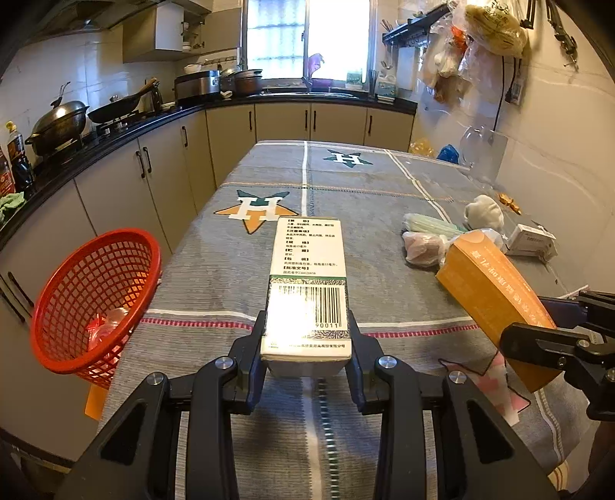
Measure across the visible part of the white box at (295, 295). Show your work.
Physical span ≈ 3.4 cm
Opposite edges: (267, 294), (347, 299)
Apparent span = sqrt((347 - 267)^2 + (299 - 294)^2) = 80 px
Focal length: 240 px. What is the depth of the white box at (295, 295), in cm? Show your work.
Distance = focal length * physical span / apparent span = 240 * 3.4 / 80 = 10.2 cm
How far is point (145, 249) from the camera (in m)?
0.24
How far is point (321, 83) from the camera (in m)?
1.53
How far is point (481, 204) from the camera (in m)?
0.26
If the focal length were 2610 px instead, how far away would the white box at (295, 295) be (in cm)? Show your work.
Distance = focal length * physical span / apparent span = 2610 * 3.4 / 80 = 110.9 cm
